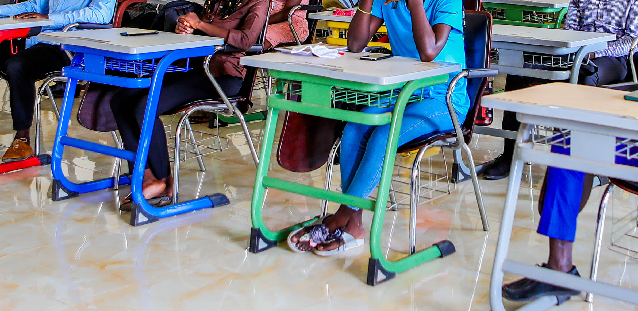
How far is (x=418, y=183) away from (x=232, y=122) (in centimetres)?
205

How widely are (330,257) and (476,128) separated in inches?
36.1

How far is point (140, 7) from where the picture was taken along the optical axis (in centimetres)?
669

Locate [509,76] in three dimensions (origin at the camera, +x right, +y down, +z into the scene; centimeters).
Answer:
(94, -39, 493)

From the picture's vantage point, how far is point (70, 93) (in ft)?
13.8

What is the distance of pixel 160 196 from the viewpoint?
14.2 ft

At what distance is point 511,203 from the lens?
279cm

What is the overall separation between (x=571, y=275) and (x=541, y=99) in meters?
0.51

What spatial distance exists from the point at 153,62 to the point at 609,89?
6.00 feet

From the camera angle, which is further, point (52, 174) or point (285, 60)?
point (52, 174)

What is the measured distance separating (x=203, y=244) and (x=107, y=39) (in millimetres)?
878

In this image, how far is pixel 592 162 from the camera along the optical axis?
2.63 metres

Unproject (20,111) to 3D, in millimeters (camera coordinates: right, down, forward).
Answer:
(-1412, -215, 5008)

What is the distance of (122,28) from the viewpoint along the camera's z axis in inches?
171

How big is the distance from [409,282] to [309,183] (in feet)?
4.59

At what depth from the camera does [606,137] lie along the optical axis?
2591mm

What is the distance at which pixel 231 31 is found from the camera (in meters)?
4.45

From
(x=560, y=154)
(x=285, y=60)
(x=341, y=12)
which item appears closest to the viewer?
(x=560, y=154)

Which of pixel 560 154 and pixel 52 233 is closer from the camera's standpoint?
pixel 560 154

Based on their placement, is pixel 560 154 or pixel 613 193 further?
pixel 613 193

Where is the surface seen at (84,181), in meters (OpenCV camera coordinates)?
(-1.06, 0.11, 4.77)

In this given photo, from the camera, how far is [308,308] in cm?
314

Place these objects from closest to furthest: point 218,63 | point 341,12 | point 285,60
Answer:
point 285,60, point 218,63, point 341,12
